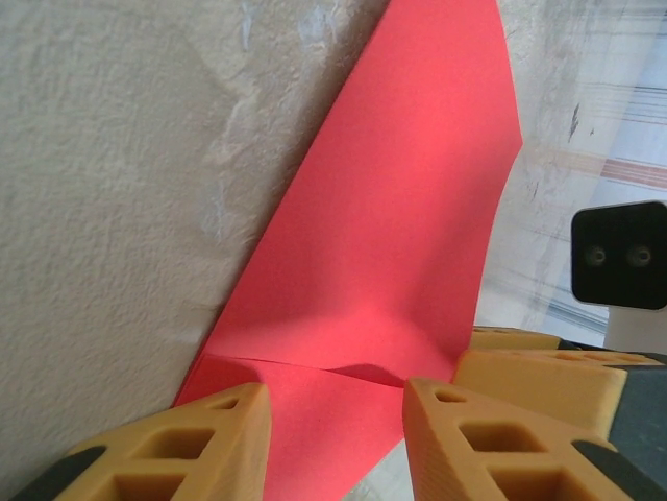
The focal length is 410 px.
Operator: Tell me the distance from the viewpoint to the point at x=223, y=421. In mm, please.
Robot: 72 millimetres
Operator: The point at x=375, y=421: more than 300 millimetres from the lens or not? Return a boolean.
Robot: False
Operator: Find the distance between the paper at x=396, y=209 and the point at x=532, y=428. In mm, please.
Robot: 62 millimetres
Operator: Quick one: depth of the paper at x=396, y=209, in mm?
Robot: 111 millimetres
